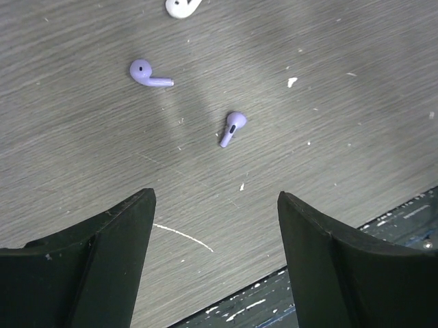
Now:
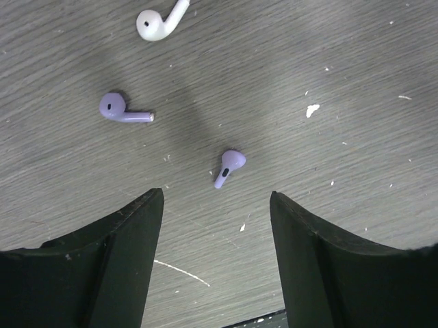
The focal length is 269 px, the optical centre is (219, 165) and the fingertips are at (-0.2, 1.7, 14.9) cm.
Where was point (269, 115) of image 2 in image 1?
[262, 84]
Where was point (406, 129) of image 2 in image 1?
[354, 98]
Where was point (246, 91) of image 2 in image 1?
[244, 65]
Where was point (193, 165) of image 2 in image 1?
[202, 128]
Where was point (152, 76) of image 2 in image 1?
[173, 49]
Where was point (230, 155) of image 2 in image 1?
[234, 116]
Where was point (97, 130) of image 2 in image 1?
[122, 94]
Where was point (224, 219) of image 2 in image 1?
[226, 179]
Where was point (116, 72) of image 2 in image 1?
[144, 43]
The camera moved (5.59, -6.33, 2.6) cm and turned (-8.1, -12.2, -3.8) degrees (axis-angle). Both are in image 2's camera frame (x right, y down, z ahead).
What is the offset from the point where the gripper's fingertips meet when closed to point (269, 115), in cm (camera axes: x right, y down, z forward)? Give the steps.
Same point in image 1: (262, 84)
Lens distortion: small
With the camera's turn undone = (262, 84) rotated by (8.1, 12.2, 3.8) degrees = (336, 39)
Disparity in y = 39 - 115 = -76 px
Pixels from centre = 39 - 165 = -126 px
Depth = (focal length · move down - pixels from centre · move ahead) / disparity = (269 · (-6.33) - (-126) · 2.6) / (-76) = (-1702.77 - (-327.6)) / (-76) = -1375.17 / (-76) = 18.1 cm
Right of the camera = (x - centre x) · depth / focal length = (269 - 219) · 18.1 / 269 = 3.4 cm
Down from the camera = (y - centre y) · depth / focal length = (115 - 165) · 18.1 / 269 = -3.4 cm
Offset = (right, down, depth) - fingertips = (3.4, -3.4, 18.1) - (-0.2, 1.7, 14.9) = (3.6, -5.1, 3.2) cm
Between the fingers? no
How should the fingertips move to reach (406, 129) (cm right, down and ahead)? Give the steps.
Same point in image 1: (354, 98)
Lens distortion: small
With the camera's turn undone = (354, 98) rotated by (8.1, 12.2, 3.8) degrees = (452, 55)
Disparity in y = 55 - 129 = -74 px
Pixels from centre = 55 - 165 = -110 px
Depth = (focal length · move down - pixels from centre · move ahead) / disparity = (269 · (-6.33) - (-110) · 2.6) / (-74) = (-1702.77 - (-286)) / (-74) = -1416.77 / (-74) = 19.1 cm
Right of the camera ≈ 13.5 cm
Down from the camera ≈ -2.6 cm
Offset = (right, down, depth) - fingertips = (13.5, -2.6, 19.1) - (-0.2, 1.7, 14.9) = (13.7, -4.3, 4.2) cm
Between the fingers? no
